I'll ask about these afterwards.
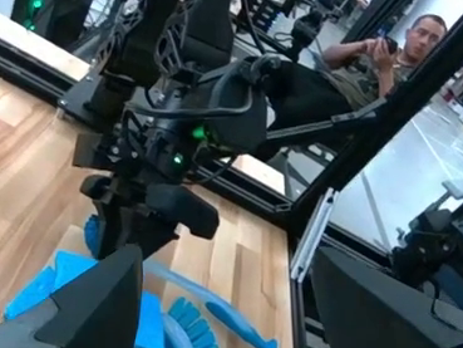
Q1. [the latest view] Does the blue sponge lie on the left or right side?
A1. Left.

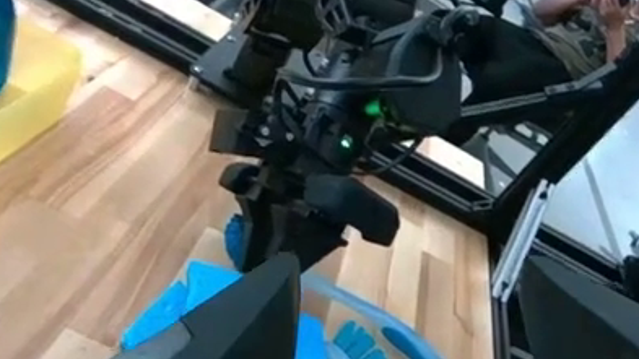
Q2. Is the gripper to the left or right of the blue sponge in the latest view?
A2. Right.

